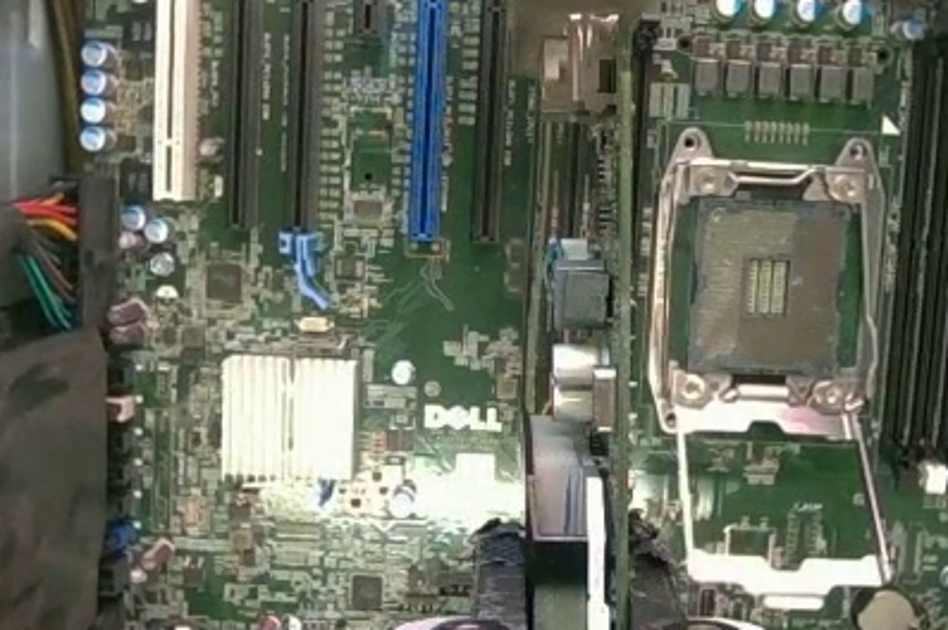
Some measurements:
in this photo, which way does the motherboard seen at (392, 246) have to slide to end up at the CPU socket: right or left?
right
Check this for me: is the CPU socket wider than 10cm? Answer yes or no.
No.
